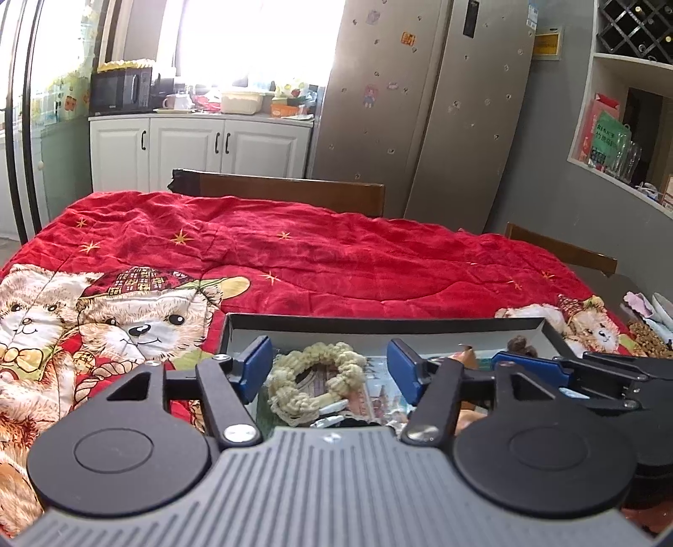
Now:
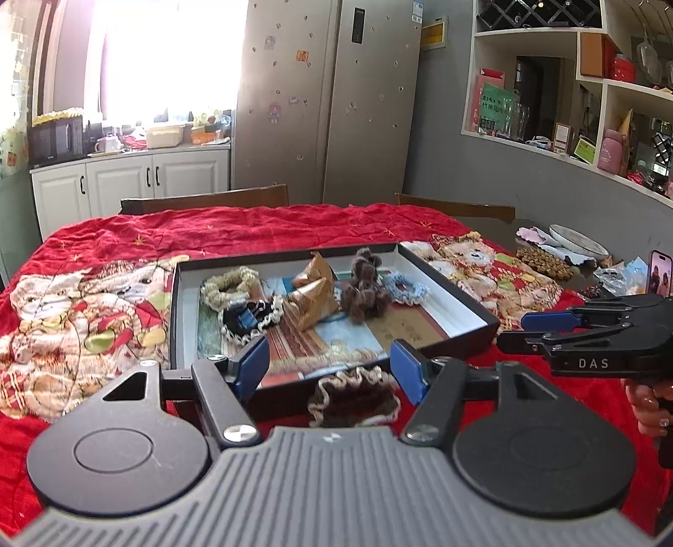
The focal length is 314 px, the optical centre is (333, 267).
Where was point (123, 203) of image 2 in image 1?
[175, 173]
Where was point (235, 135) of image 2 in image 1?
[321, 114]
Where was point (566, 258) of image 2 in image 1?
[669, 341]
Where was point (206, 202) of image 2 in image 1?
[281, 190]
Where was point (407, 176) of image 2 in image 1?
[499, 193]
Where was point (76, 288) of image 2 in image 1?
[74, 306]
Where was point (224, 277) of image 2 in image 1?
[307, 355]
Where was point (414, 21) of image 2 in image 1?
[529, 26]
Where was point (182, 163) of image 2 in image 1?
[257, 133]
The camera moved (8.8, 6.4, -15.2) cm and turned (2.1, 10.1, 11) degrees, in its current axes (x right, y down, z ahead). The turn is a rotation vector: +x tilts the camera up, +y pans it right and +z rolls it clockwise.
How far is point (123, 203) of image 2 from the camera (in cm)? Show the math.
Same point in image 1: (175, 173)
Lens distortion: too large to triangulate
Depth: about 65.3 cm
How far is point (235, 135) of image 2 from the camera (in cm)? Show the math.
Same point in image 1: (321, 114)
Lens distortion: too large to triangulate
Depth: about 128.3 cm
